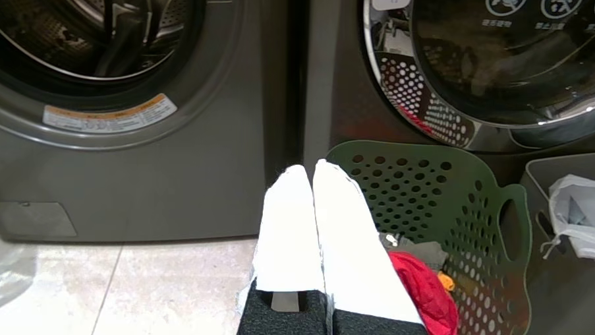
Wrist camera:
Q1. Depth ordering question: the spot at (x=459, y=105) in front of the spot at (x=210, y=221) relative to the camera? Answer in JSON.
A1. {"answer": true}

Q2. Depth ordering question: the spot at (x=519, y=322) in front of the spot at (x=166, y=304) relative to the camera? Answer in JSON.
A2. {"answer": true}

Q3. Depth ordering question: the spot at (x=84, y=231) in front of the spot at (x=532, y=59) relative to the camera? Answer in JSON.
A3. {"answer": false}

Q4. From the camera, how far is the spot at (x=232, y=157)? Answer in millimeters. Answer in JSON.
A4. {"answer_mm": 842}

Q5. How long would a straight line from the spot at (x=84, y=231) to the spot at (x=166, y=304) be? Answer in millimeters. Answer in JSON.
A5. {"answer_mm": 258}

